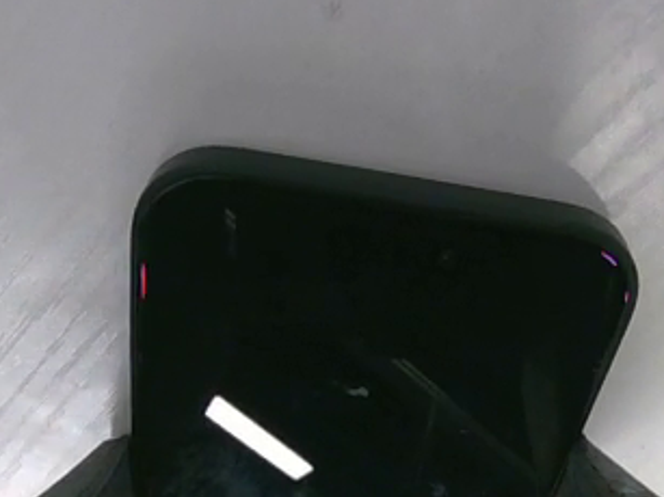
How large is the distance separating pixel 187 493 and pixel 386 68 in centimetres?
7.6

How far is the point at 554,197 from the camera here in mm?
121

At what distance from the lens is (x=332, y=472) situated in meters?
0.135

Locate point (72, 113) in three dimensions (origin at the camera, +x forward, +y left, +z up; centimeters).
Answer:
(11.7, 3.4, 1.8)

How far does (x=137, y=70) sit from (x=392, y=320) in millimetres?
48

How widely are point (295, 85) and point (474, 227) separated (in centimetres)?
3.0

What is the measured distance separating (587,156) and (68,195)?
0.238 feet

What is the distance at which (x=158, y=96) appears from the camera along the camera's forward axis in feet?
0.379

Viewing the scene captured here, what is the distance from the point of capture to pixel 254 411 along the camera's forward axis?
0.130 metres

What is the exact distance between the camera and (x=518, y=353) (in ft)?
0.401

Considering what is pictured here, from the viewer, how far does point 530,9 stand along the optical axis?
10.8 cm

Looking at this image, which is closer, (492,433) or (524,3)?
(524,3)

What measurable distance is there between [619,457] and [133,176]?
0.313 ft

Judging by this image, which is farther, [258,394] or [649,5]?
[258,394]

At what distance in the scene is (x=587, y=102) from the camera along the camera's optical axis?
0.374 feet

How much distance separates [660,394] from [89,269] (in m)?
0.095

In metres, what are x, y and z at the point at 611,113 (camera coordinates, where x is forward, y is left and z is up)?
(0.115, -0.037, 0.018)

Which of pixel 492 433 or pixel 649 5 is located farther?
pixel 492 433

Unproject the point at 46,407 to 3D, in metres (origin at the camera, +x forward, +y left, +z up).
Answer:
(0.144, 0.048, -0.027)

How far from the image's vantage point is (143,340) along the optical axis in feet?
0.407

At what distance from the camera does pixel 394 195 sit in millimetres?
114
